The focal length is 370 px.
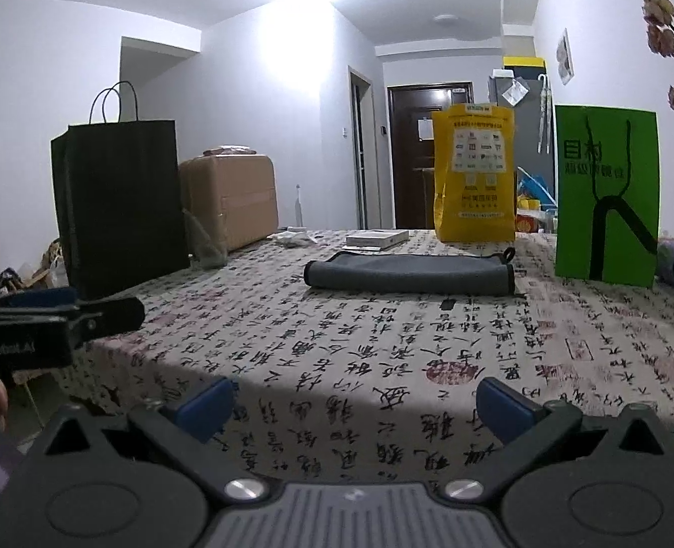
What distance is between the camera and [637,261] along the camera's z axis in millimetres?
425

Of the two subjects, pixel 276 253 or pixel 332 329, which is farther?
pixel 276 253

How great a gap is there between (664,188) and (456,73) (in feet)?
13.869

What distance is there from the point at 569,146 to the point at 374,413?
48.0 cm

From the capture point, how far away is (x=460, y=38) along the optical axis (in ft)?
12.806

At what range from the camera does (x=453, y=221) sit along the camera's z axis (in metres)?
0.791

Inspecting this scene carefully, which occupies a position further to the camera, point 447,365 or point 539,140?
point 539,140

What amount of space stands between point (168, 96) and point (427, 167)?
11.012 feet

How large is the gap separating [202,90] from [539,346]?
12.965 ft

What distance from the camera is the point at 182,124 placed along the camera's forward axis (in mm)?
3508

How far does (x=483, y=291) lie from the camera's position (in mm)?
455

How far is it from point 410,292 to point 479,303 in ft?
0.315

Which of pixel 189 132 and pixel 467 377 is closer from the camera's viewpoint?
pixel 467 377

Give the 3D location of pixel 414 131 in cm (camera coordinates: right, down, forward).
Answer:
(103.4, -194.6, 474.3)

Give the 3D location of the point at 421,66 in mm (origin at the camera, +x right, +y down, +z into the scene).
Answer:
(1109, -2849, 4451)

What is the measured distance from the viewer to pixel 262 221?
97.8 cm

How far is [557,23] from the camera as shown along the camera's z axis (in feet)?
6.193

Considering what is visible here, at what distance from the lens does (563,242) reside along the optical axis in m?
0.499

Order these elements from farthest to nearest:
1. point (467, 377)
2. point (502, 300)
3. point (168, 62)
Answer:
point (168, 62) → point (502, 300) → point (467, 377)

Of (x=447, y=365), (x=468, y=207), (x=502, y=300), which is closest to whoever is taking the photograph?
(x=447, y=365)

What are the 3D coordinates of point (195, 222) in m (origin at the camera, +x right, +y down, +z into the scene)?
(-0.298, -0.109, 0.743)

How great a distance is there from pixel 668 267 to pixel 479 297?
0.337m

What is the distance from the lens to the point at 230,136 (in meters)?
3.348
